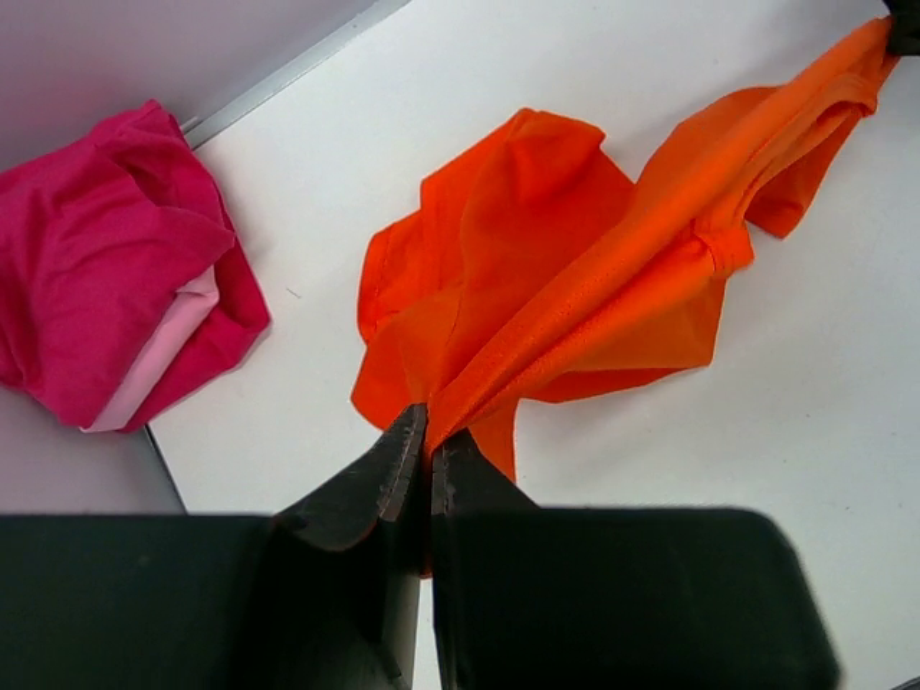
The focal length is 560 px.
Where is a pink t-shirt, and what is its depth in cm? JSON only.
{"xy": [101, 259], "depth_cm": 44.0}
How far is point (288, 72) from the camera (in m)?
0.552
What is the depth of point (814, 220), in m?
0.445
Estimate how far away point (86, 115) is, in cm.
50.4
